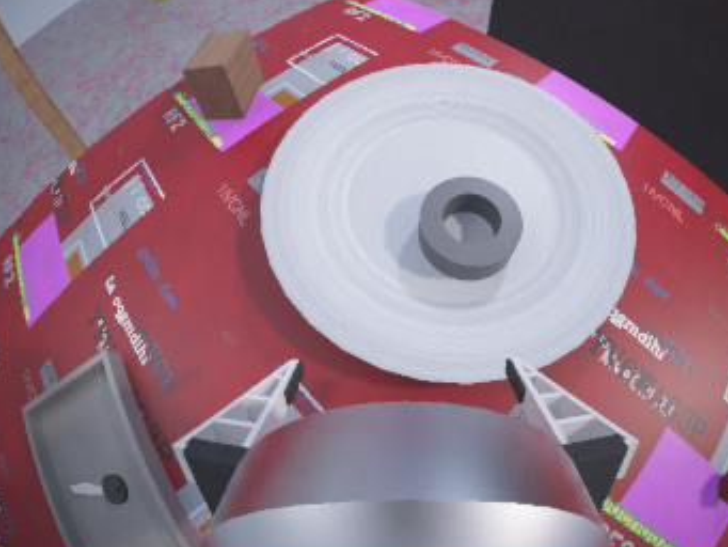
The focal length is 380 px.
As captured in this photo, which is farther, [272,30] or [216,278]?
[272,30]

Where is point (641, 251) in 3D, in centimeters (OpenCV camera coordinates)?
(17.7, -1.0, 19.5)

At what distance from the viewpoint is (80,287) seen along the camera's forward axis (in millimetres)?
224

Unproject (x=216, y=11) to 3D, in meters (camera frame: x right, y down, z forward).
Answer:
(-0.837, -1.360, 1.574)

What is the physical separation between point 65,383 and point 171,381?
79 millimetres

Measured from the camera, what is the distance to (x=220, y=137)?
10.47 inches

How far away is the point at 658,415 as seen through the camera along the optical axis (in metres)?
0.15

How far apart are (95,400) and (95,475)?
0.155 ft

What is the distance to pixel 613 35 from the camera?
423mm

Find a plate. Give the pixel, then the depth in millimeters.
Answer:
[370,210], 221 millimeters

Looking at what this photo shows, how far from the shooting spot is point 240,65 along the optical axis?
245 mm

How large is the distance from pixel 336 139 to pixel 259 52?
0.555 ft

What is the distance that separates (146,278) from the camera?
0.22 meters

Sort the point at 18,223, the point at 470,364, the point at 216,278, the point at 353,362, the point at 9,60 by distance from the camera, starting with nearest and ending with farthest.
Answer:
the point at 470,364 → the point at 353,362 → the point at 216,278 → the point at 18,223 → the point at 9,60

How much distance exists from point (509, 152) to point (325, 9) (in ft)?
0.90

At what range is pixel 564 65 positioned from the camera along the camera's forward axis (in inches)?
21.43

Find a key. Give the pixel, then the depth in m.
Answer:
(107,488), 0.162 m

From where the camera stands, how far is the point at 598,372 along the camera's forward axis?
17.1 centimetres

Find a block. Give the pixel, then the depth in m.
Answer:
(225,75), 0.231 m

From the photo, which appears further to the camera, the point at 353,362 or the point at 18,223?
the point at 18,223

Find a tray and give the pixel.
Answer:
[101, 449]
